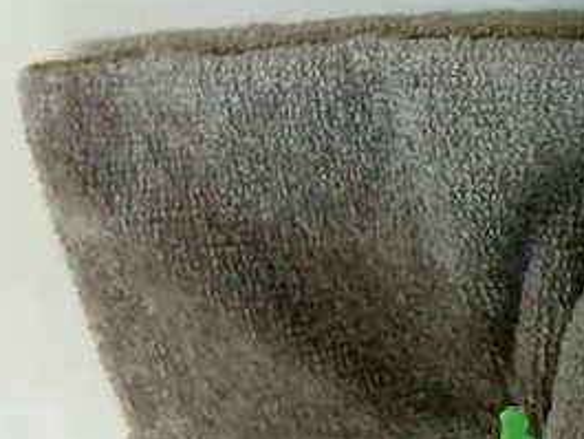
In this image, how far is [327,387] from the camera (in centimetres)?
15.2

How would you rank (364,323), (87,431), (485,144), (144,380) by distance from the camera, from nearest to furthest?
(485,144) → (364,323) → (144,380) → (87,431)

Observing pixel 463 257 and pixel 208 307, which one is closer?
pixel 463 257

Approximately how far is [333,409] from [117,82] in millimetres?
75

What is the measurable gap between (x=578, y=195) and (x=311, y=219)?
4.7 cm

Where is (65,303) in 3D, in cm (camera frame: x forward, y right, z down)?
(18.2, -5.3, 1.9)

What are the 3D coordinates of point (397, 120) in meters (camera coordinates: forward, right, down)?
(0.131, 0.017, -0.016)

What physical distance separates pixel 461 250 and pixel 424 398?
0.102 ft

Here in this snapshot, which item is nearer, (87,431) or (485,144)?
(485,144)

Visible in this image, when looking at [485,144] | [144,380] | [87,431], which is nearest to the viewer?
[485,144]

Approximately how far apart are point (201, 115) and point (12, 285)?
0.075 metres

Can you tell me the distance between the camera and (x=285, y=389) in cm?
15.5

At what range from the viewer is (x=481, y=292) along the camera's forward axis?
0.443 ft

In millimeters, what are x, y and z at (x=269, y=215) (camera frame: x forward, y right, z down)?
(145, -4, -1)

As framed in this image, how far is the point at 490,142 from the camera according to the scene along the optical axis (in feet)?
0.411

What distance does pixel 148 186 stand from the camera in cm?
15.1

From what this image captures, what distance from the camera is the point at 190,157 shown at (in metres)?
0.147

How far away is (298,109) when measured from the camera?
0.137m

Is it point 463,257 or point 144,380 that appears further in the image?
point 144,380

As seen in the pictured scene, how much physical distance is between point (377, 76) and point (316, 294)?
4.2cm

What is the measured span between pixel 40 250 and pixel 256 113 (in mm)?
70

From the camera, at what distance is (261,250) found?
0.148 metres

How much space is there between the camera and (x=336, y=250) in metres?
0.143
